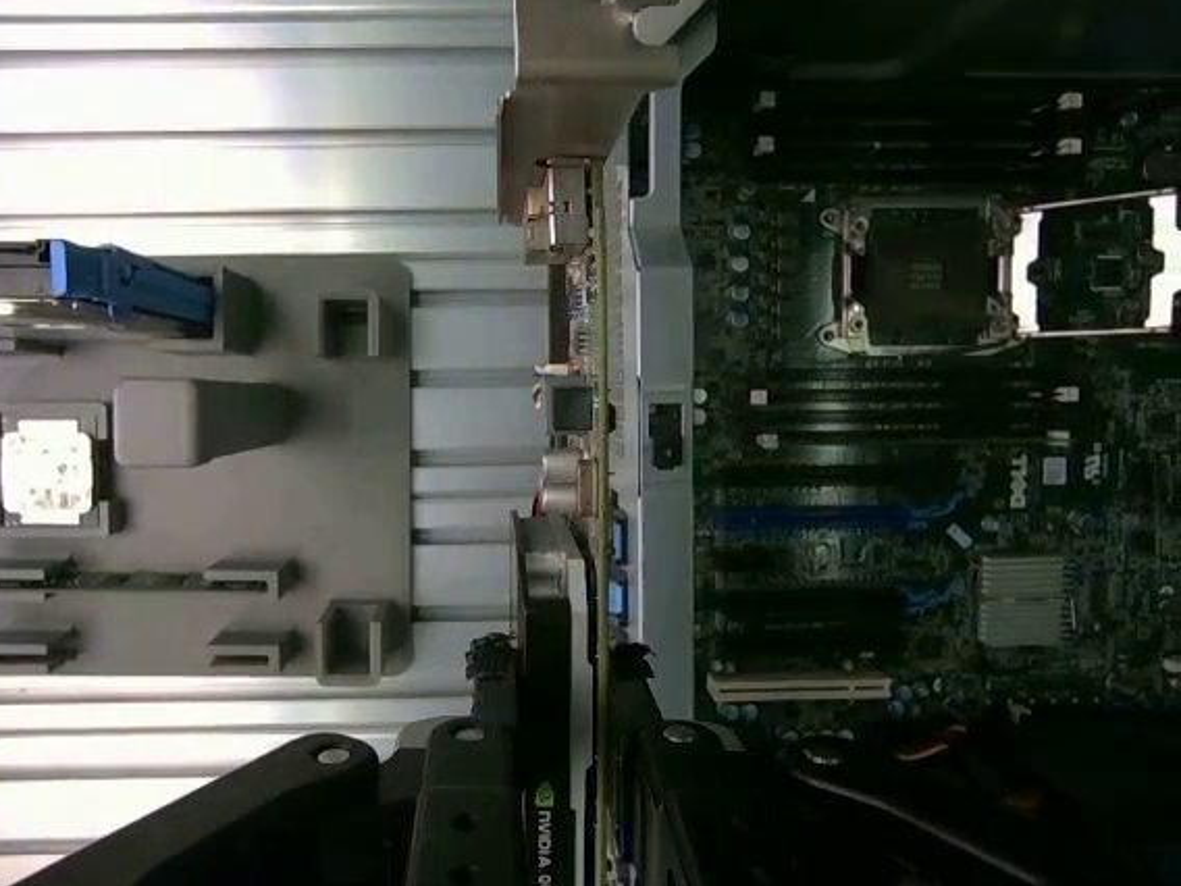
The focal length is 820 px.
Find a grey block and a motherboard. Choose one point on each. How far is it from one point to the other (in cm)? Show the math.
Grey block: at (171, 421), depth: about 26.4 cm
Motherboard: at (938, 354), depth: about 39.4 cm
Offset in the image plane: about 31.8 cm
Depth offset = 39.4 - 26.4 = 13.0 cm
Straight-line distance = sqrt(offset in the image plane^2 + depth offset^2) = sqrt(31.8^2 + 13.0^2) = 34.4 cm
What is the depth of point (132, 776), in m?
0.420
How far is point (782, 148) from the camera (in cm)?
38.5
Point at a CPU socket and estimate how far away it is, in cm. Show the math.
Position in the image: (924, 261)
Edges: (836, 276), (1009, 276)
Span in pixels = 1009 - 836 = 173 px
Actual span: about 8.4 cm
Distance from the camera = focal length * actual span / span in pixels = 820 * 8.4 / 173 = 39.8 cm
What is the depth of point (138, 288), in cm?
29.0
